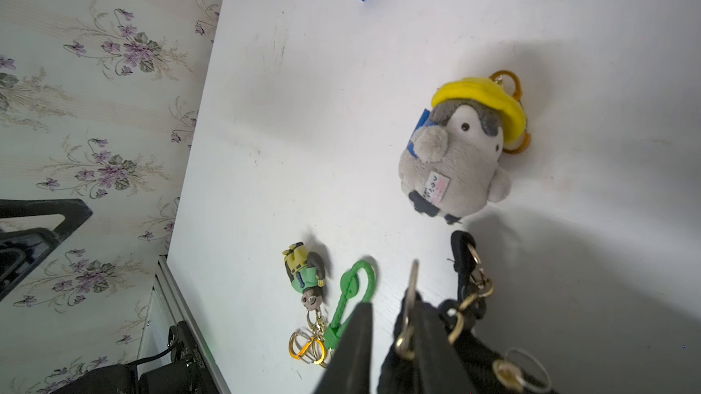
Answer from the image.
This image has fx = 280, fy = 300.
Aligning with the plush penguin at (x=456, y=159). Lateral correction? Vertical correction? A rough figure will do. Use a full sentence.
Depth aside, aligning with the plush penguin at (x=456, y=159) needs a move of 3 centimeters to the right and 3 centimeters up.
How far is the plush penguin at (x=456, y=159) beyond where the jaws currently end, along the gripper axis? A rough figure will do. Use a full sentence.
Only counting the approach direction, the plush penguin at (x=456, y=159) is forward of the fingertip plane by 6 centimeters.
